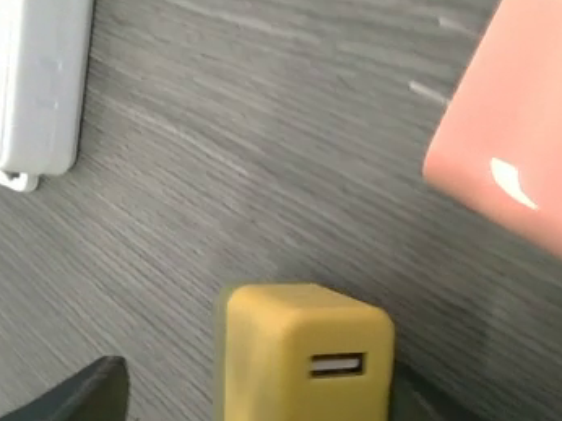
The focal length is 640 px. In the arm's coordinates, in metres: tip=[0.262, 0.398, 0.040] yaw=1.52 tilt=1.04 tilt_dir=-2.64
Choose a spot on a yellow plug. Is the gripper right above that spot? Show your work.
Yellow plug: at (307, 356)
Where the gripper would land: (248, 376)
Error right in the picture ≈ 0.026 m
Error up in the picture ≈ 0.008 m
Picture right, in the arm's axes = (cos(yaw), sin(yaw)) = (cos(1.52), sin(1.52)) = (0.051, 0.999)
Picture up, in the arm's axes = (-sin(yaw), cos(yaw)) = (-0.999, 0.051)
Move = error right × picture right + error up × picture up = 0.026 × (0.051, 0.999) + 0.008 × (-0.999, 0.051) = (-0.007, 0.026) m
Goal = tip + move = (0.262, 0.398) + (-0.007, 0.026) = (0.255, 0.424) m
Distance to move = √((-0.007)² + 0.026²) = 0.027 m
Lined up (within 0.02 m)? 0.027 ≥ 0.02, so no
